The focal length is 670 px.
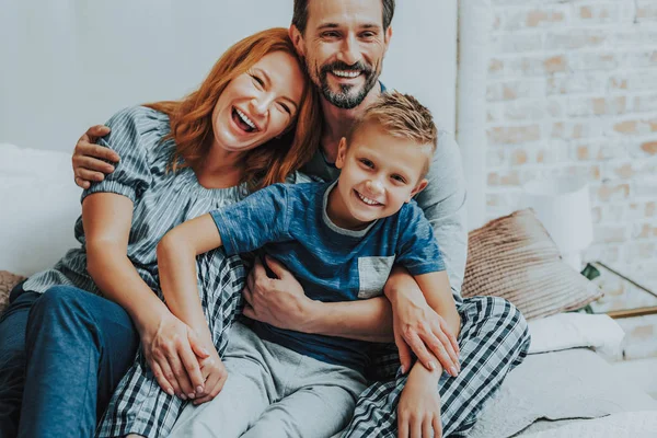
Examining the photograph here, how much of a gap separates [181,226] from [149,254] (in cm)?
17

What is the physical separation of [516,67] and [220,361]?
158 cm

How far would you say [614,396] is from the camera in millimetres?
1455

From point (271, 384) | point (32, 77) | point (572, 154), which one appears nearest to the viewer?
point (271, 384)

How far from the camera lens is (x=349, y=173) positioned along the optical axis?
4.40ft

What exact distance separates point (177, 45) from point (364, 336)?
3.64 ft

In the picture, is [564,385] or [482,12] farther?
[482,12]

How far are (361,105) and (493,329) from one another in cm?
61

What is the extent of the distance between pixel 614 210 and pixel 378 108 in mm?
1548

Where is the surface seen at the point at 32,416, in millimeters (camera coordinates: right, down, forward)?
(-451, 301, 1026)

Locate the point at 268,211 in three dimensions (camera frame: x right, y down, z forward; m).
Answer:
(-0.12, -0.01, 1.39)

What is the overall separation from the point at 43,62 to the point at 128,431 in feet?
4.16

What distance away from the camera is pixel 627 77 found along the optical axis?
2.41m

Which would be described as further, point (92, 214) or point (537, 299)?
point (537, 299)

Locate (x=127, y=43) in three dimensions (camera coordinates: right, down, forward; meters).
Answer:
(-0.59, -0.52, 1.99)

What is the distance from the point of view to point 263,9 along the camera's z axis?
2037 mm

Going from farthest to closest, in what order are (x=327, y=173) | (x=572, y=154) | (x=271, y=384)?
1. (x=572, y=154)
2. (x=327, y=173)
3. (x=271, y=384)

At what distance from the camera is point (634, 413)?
1254mm

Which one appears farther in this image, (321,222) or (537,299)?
(537,299)

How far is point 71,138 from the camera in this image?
204 centimetres

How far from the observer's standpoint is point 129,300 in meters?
1.32

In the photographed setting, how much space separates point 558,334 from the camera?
69.2 inches

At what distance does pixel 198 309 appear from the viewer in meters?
1.32
